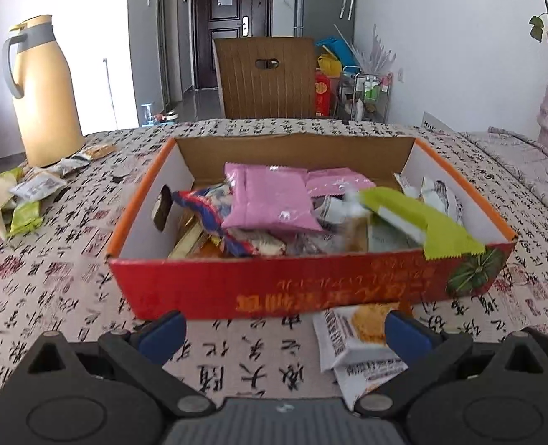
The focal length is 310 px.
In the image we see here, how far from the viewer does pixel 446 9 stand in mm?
1052

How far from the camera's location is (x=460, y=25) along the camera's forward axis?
0.984m

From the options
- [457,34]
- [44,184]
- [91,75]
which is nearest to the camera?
[44,184]

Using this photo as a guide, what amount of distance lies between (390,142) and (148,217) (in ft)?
1.026

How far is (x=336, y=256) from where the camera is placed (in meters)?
0.193

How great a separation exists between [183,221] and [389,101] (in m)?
1.976

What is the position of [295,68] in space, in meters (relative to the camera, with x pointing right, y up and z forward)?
(0.078, 0.597, 1.106)

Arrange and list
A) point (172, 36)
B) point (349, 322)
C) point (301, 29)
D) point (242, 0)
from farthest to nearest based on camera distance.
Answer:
point (242, 0)
point (172, 36)
point (301, 29)
point (349, 322)

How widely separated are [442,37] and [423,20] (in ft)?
0.813

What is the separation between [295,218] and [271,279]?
0.048m

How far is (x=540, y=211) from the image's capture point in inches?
14.91

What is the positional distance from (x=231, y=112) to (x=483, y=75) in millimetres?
999

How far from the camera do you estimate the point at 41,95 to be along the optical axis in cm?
43.5

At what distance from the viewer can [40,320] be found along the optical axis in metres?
0.220

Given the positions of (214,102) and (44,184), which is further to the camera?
(214,102)

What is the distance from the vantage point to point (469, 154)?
551 mm

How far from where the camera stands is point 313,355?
0.210 metres

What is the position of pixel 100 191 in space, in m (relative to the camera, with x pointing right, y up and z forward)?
(-0.255, 0.048, 0.406)

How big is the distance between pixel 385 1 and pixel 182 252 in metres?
2.359

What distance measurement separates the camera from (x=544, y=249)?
299 millimetres

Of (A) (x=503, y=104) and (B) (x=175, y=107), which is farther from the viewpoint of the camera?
(B) (x=175, y=107)

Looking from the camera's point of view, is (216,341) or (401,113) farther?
(401,113)

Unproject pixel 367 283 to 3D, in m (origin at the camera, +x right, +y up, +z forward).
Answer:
(0.067, -0.044, 0.215)
